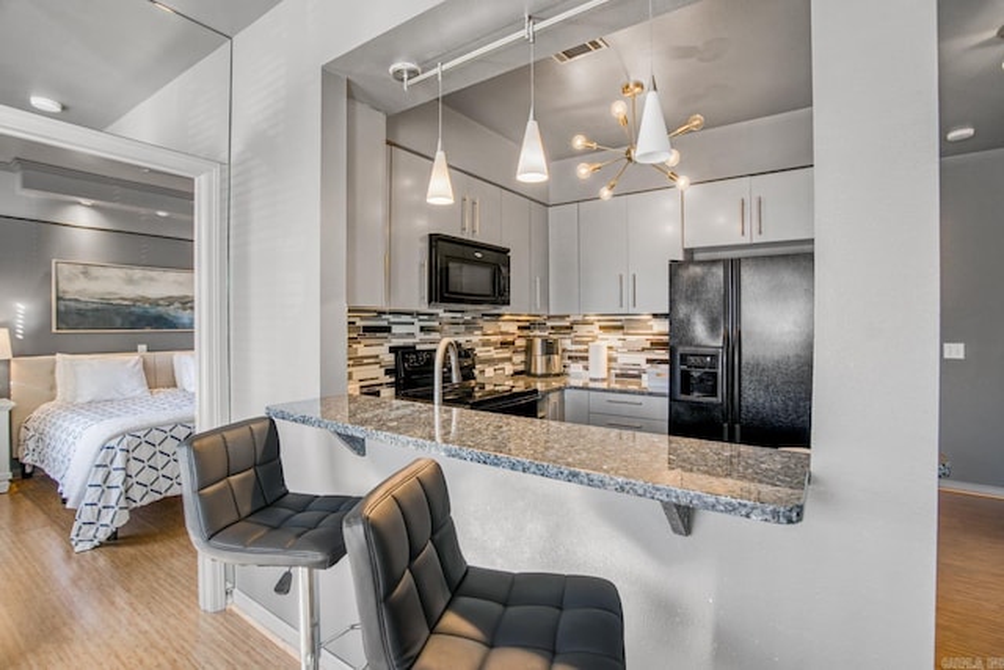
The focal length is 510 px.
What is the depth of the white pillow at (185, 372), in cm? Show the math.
Endpoints: (184, 351), (186, 391)
Actual size ≈ 19.7 cm
Size in pixels = √((186 − 184)² + (391 − 351)²) = 40 px
Depth = focal length × actual size ÷ size in pixels = 510 × 19.7 ÷ 40 = 251.2 cm
